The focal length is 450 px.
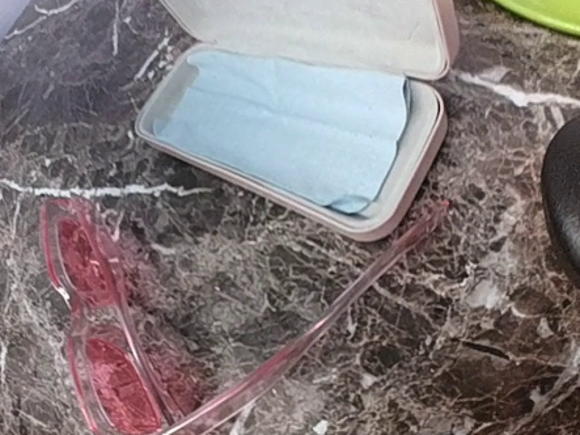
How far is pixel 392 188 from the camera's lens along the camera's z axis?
17.3 centimetres

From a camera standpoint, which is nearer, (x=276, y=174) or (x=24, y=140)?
(x=276, y=174)

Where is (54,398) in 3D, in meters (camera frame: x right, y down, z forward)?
(-0.133, 0.102, 0.215)

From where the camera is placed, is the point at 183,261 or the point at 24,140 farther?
the point at 24,140

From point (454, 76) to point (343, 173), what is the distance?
6.8cm

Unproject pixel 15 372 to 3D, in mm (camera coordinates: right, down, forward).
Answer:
(-176, 99, 239)

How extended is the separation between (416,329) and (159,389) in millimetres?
117

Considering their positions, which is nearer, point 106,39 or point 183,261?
point 183,261

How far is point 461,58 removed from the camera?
0.612 ft

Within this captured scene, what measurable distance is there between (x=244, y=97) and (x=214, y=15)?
5.4cm

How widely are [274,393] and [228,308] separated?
0.142 ft

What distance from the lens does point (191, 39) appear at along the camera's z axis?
0.282m

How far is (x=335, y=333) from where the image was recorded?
165 mm

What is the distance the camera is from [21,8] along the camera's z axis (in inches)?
22.01

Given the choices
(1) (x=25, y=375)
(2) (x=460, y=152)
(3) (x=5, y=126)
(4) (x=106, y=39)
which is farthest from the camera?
(3) (x=5, y=126)

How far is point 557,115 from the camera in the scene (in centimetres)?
15.8

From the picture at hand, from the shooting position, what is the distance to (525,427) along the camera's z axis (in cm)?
12.3

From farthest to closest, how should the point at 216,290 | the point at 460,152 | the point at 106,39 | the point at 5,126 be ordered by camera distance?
the point at 5,126 > the point at 106,39 > the point at 216,290 > the point at 460,152

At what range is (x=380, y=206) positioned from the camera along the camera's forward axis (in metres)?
0.172

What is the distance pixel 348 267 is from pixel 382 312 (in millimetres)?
23

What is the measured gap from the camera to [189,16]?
9.31 inches

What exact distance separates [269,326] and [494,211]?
3.90 inches

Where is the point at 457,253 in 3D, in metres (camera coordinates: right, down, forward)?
(0.062, 0.012, 0.157)
